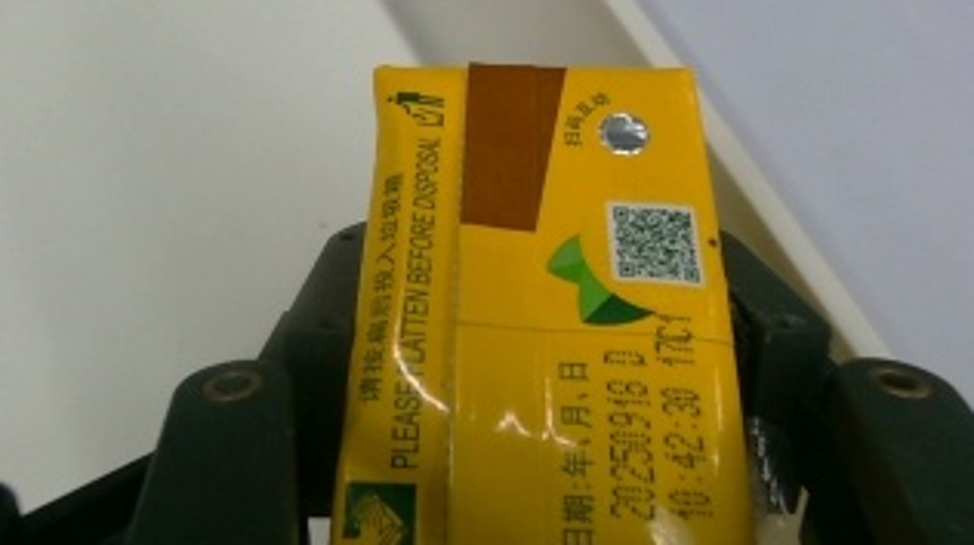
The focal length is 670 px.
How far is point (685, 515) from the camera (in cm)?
6.9
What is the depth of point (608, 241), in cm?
8.1
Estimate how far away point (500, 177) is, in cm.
8.5
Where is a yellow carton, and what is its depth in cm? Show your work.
Location: (540, 484)
Edges: (356, 344), (729, 340)
Size in the image = √((729 − 356)² + (344 − 340)²) = 373 px
Real size ≈ 4.3 cm
Depth = focal length × real size ÷ size in the image = 670 × 4.3 ÷ 373 = 7.7 cm
